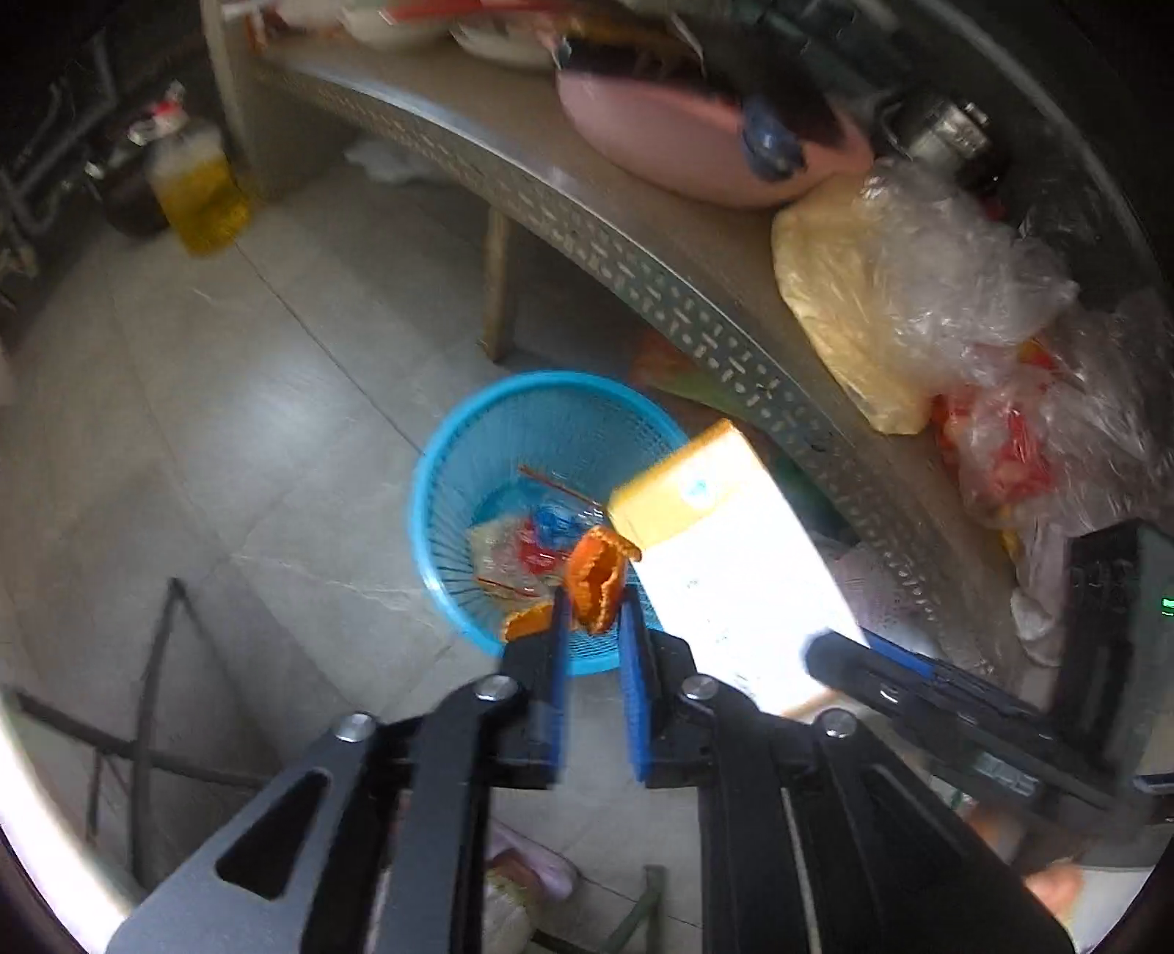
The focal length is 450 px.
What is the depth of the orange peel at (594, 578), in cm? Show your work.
True size: about 2.7 cm
Edge pixels: (576, 624), (614, 529)
Size in the image = sqrt((614 - 576)^2 + (624 - 529)^2) = 102 px
Distance from the camera = focal length * true size / size in the image = 450 * 2.7 / 102 = 11.9 cm
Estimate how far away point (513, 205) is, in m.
0.280
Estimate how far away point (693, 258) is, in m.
0.265
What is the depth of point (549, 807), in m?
0.483
